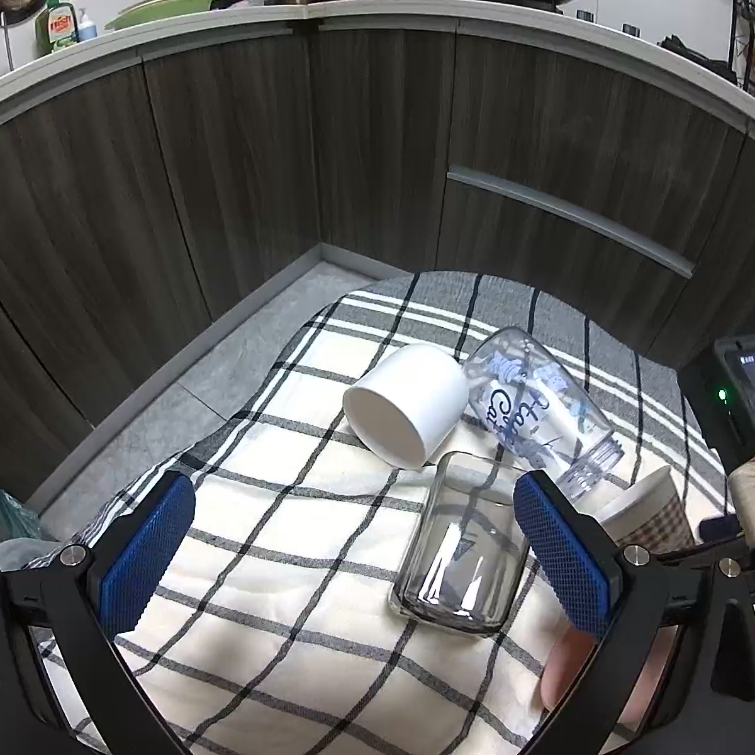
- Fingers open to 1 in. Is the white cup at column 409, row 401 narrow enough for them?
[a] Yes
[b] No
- [b]
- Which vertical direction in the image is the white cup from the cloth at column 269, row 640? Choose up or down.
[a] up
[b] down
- [a]
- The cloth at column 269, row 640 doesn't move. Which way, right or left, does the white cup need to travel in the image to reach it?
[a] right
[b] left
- [b]
